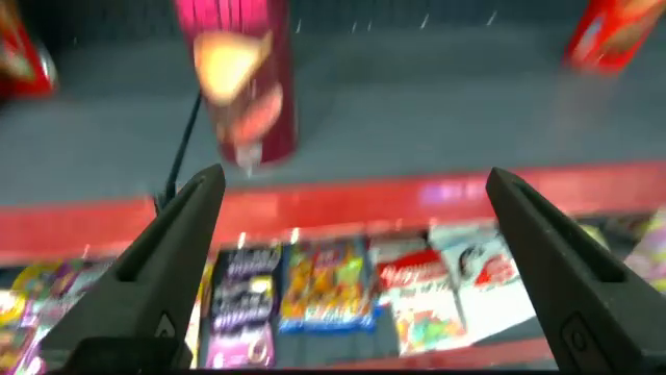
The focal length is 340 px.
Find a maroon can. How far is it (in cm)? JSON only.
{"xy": [234, 29], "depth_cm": 19.3}
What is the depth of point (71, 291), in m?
0.62
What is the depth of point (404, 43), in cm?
43.9
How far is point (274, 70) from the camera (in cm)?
21.5
